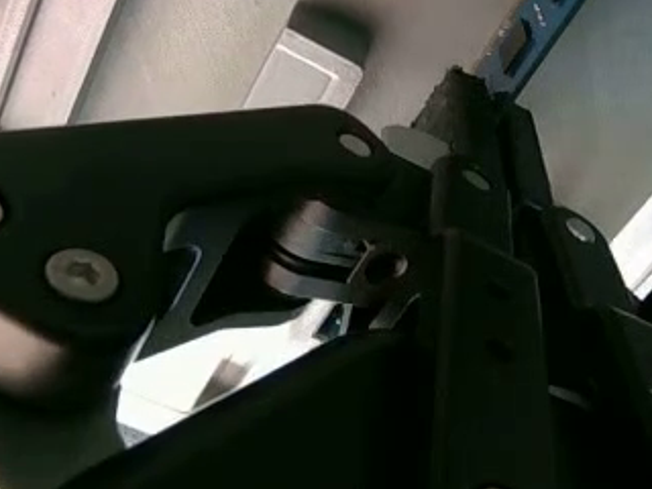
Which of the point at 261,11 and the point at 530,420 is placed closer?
the point at 530,420

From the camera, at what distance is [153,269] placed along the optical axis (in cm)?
8.5

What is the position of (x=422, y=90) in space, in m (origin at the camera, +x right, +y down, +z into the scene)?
(0.020, -0.032, 0.166)

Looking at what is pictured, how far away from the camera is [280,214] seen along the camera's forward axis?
0.111 m

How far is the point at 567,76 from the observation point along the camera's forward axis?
0.529 feet

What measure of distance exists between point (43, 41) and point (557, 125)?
105 millimetres

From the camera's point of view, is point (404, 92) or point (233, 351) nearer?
point (404, 92)

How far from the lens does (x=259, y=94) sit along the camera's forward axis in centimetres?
16.2

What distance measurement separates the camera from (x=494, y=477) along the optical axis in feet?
0.234

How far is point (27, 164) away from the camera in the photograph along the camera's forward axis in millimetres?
89

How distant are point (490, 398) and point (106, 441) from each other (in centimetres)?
3.7

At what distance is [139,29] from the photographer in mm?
164

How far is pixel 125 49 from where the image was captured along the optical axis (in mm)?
167

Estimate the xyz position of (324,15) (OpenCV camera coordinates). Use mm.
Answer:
(0, -46, 159)

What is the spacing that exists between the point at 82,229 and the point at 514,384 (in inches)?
1.84

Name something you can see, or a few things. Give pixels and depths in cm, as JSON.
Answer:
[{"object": "pale grey plastic holder", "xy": [62, 11], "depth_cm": 15.5}]

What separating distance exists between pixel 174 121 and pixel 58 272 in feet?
0.109
